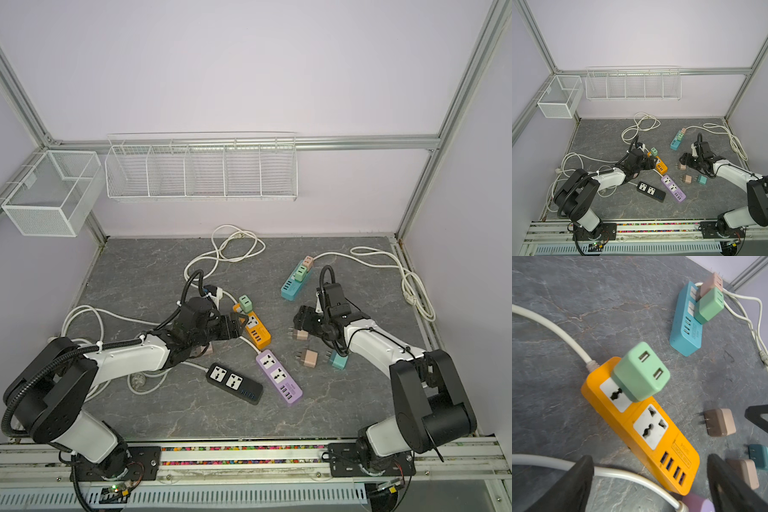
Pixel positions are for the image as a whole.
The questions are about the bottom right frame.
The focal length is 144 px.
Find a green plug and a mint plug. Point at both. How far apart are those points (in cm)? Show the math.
Green plug: pixel (639, 373), depth ≈ 11.7 cm
Mint plug: pixel (709, 305), depth ≈ 24.6 cm
Difference in the image plane ≈ 16.0 cm
Depth difference = 24.6 - 11.7 = 12.9 cm
Straight-line distance = √(difference in the image plane² + depth difference²) = √(16.0² + 12.9²) = 20.6 cm
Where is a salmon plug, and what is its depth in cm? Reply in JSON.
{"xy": [711, 284], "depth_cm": 26.5}
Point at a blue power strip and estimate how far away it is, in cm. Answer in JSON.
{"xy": [684, 329], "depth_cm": 24.6}
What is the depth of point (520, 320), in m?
0.15
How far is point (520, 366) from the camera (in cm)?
13.8
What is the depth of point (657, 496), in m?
0.17
